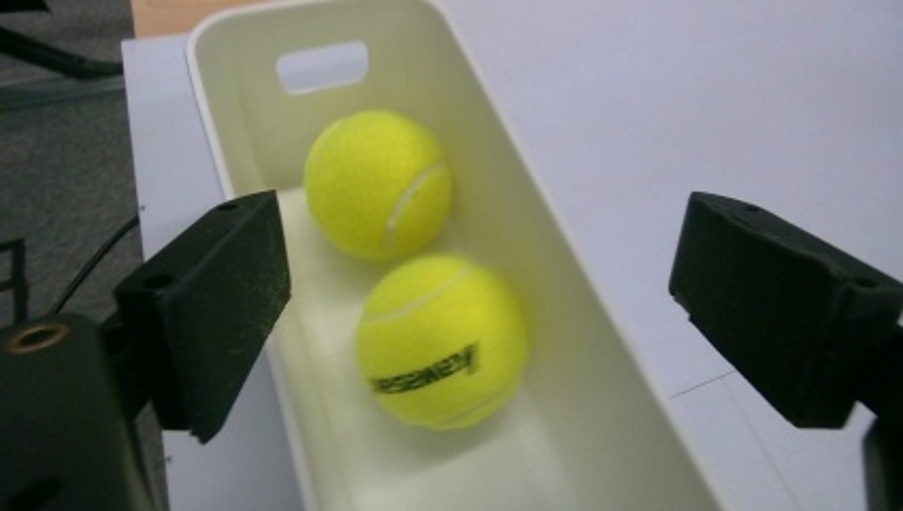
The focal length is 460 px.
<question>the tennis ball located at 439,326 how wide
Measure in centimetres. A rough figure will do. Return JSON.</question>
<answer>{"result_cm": 6}</answer>
